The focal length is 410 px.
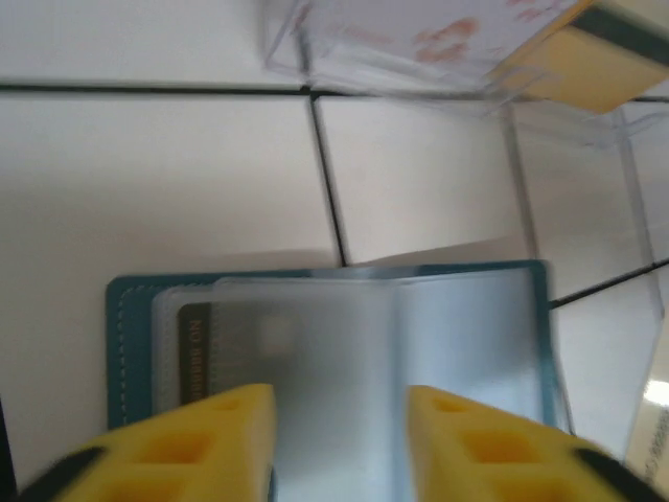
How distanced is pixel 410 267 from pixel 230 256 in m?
0.063

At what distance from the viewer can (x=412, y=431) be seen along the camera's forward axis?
0.285 ft

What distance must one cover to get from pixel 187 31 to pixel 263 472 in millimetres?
124

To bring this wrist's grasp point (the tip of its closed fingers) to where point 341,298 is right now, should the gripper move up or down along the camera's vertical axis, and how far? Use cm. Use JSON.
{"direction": "up", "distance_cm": 2.0}

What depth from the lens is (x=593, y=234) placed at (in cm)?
21.2

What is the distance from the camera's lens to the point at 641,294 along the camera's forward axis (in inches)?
8.99

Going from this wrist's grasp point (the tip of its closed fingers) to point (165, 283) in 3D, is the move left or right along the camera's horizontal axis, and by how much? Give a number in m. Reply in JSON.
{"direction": "left", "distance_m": 0.046}

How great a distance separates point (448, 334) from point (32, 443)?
121 millimetres

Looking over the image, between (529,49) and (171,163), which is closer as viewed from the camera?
(171,163)

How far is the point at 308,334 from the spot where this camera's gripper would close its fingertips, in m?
0.030

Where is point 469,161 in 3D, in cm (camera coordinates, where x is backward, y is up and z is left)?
(-17.5, 3.9, -5.8)

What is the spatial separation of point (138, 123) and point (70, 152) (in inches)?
0.75

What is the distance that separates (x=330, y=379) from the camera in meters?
0.122

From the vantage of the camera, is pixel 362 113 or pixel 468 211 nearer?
pixel 362 113

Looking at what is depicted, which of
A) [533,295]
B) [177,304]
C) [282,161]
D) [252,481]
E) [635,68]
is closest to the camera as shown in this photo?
[252,481]

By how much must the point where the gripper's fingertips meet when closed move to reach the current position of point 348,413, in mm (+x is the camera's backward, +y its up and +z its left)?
(-30, -14, -3)

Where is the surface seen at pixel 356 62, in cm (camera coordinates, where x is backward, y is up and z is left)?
(-15.3, 7.1, -0.9)

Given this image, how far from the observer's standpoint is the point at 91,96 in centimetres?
11.1

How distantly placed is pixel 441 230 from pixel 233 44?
0.328 feet

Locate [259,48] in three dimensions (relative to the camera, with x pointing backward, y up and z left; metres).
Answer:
(-0.135, 0.067, 0.024)

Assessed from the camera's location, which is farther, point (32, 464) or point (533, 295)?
point (533, 295)

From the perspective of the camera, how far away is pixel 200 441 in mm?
70

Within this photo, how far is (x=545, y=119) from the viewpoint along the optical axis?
202 millimetres

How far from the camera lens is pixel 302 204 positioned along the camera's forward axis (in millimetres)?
137

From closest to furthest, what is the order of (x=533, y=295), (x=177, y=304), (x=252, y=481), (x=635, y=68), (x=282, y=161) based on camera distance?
(x=252, y=481) < (x=177, y=304) < (x=282, y=161) < (x=533, y=295) < (x=635, y=68)

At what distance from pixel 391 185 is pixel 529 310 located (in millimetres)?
72

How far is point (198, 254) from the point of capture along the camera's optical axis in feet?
0.392
